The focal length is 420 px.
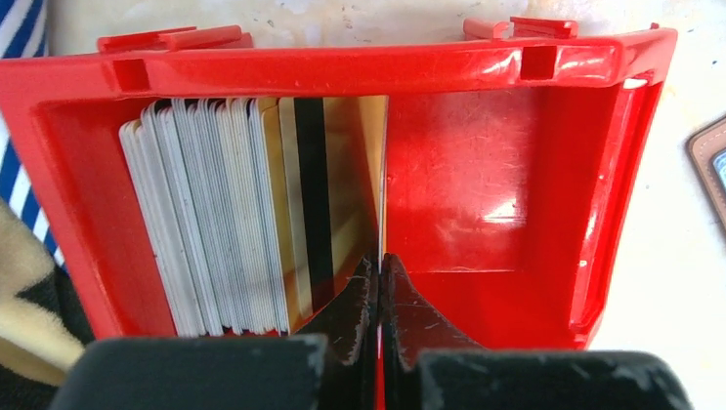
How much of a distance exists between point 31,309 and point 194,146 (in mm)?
128

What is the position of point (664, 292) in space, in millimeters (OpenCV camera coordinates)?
(150, 44, 201)

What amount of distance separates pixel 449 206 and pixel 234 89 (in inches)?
4.49

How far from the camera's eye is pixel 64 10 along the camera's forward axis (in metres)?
0.163

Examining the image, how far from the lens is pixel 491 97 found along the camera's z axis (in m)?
0.161

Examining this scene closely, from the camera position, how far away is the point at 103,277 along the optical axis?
12.3 cm

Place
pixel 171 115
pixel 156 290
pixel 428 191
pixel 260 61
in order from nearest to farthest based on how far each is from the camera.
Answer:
pixel 260 61 → pixel 171 115 → pixel 156 290 → pixel 428 191

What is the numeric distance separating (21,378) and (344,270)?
0.469 ft

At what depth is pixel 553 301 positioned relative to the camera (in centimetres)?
16.3

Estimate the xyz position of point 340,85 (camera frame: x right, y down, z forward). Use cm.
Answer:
(-0.5, -2.5, 8.9)

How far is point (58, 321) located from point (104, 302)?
0.088 m

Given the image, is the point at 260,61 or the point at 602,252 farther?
the point at 602,252

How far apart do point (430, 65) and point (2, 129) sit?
0.518 feet

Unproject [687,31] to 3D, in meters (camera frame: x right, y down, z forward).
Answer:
(0.120, -0.064, 0.150)

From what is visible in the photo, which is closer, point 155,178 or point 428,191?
point 155,178

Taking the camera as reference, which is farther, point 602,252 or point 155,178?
point 602,252

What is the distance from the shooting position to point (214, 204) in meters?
0.123

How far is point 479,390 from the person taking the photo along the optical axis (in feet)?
0.099

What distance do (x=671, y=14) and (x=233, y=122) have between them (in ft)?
0.519

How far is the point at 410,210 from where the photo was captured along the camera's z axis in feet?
0.601

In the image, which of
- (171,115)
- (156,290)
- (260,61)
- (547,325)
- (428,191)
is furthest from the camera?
(428,191)

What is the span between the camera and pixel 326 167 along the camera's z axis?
0.133 metres

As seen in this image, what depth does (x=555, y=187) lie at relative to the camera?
15.6 cm
